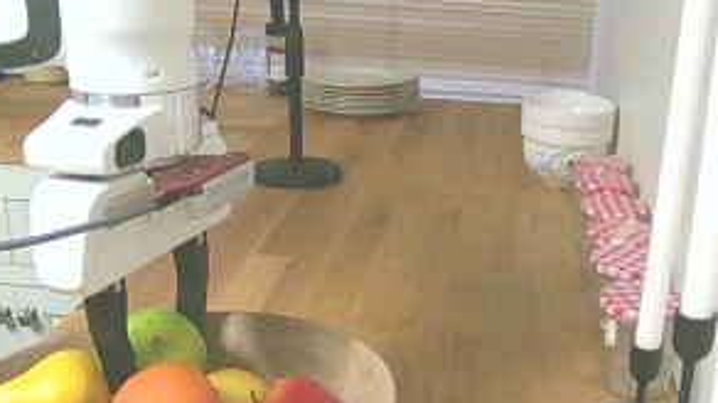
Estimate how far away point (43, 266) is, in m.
0.613
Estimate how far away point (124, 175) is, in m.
0.627
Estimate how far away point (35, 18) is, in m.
0.627
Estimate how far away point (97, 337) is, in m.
0.674
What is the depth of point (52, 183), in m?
0.610
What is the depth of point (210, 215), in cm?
75.1
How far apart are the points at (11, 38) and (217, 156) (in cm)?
17.6
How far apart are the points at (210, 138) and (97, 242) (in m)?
0.148
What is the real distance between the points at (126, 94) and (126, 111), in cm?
1.1
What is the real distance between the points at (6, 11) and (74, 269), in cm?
18.0
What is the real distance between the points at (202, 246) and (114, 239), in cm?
12.4
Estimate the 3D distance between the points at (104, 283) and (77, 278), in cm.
3.8
